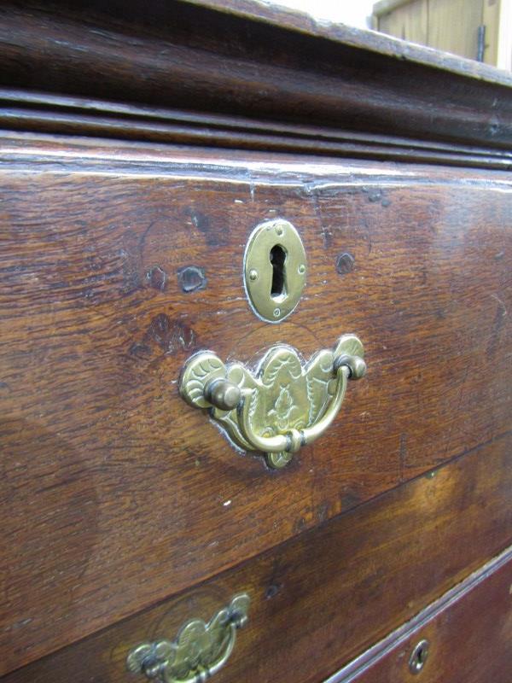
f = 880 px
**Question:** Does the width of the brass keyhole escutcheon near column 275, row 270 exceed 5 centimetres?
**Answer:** No.

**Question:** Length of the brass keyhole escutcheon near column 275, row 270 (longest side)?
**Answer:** About 4.5 centimetres.

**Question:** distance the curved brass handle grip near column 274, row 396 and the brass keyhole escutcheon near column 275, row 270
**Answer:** About 5.6 centimetres.

